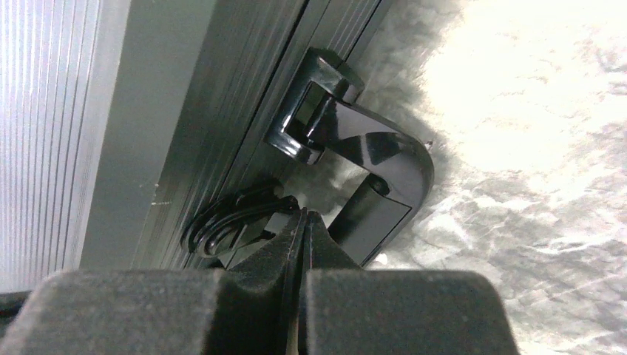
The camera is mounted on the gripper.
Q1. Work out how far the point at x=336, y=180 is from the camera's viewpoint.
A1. 0.163 m from the camera.

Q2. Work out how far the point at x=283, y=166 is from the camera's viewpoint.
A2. 0.147 m from the camera.

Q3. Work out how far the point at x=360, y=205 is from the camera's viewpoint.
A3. 0.133 m from the camera.

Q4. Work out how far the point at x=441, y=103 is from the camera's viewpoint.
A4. 0.130 m from the camera.

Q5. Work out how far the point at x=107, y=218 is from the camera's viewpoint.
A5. 0.094 m from the camera.

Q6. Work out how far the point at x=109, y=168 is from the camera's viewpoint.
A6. 0.084 m from the camera.

